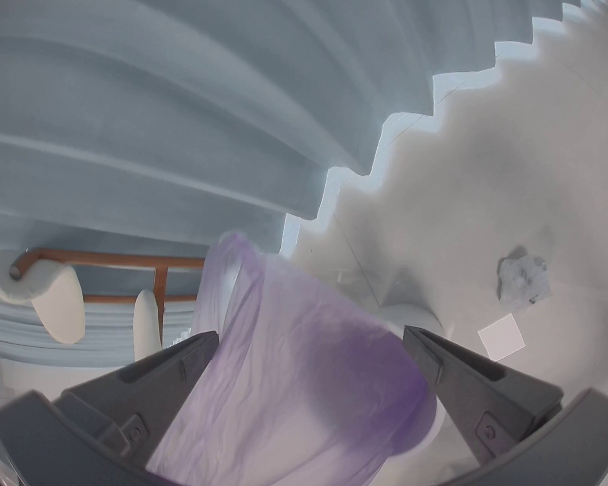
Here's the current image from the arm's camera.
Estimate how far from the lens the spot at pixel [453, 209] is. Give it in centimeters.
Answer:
Looks like 37.1 cm.
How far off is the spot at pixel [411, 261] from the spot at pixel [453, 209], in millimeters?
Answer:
Just about 150 mm.
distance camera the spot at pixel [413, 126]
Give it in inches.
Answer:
Depth: 17.6 in.
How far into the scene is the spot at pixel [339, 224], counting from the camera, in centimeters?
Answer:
Roughly 58.3 cm from the viewpoint.
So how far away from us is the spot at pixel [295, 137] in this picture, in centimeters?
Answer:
Roughly 40.8 cm from the viewpoint.
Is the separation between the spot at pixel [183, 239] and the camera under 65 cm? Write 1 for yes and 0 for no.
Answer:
1
